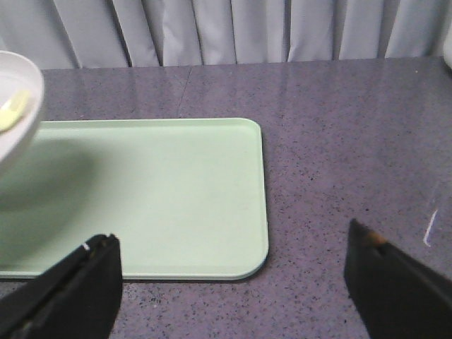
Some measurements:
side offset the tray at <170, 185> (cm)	left by 6.7
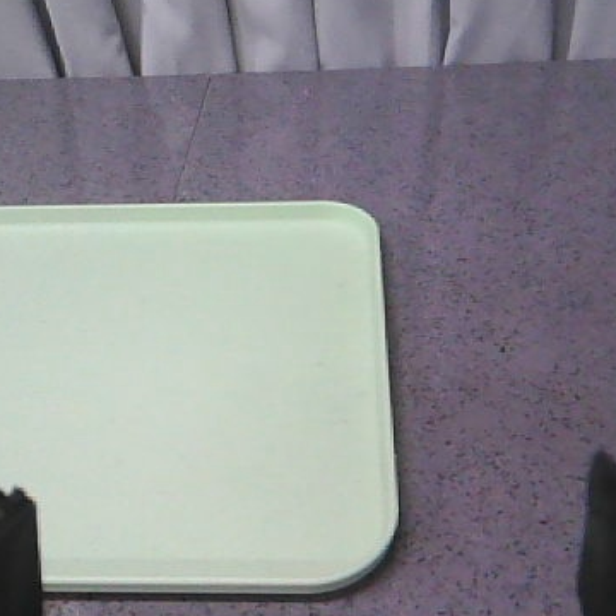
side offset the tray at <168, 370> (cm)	left by 6.2
